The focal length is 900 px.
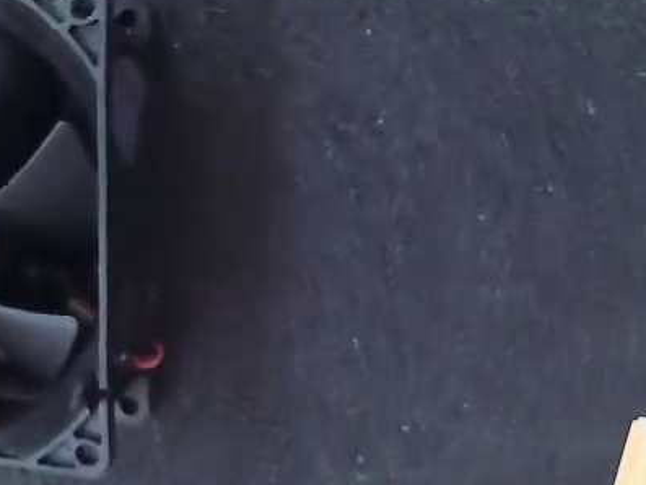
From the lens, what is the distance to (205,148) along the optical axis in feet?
0.607

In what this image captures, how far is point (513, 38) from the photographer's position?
176 millimetres

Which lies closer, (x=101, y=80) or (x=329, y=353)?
(x=101, y=80)

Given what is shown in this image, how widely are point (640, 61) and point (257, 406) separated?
0.368 ft

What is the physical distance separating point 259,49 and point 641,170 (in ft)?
0.275

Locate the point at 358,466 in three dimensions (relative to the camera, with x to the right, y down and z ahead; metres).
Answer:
(0.008, 0.049, 0.194)

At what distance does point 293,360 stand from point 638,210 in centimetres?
8.1

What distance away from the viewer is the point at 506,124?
179mm

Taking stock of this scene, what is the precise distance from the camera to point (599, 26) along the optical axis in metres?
0.174

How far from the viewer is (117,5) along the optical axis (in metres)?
0.176

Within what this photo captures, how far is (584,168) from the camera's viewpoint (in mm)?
179

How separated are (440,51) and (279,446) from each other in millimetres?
92

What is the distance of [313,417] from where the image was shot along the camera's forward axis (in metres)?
0.193

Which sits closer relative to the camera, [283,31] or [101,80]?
[101,80]

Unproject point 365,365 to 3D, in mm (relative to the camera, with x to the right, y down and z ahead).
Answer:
(9, 26, 190)

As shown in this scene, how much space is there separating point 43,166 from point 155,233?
0.036 metres

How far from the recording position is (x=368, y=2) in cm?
17.7

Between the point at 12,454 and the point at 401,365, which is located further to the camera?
the point at 401,365

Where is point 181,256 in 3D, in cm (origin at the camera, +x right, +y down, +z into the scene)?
(-3.0, 0.3, 18.9)

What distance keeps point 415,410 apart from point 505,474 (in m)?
0.026

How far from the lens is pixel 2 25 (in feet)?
0.513
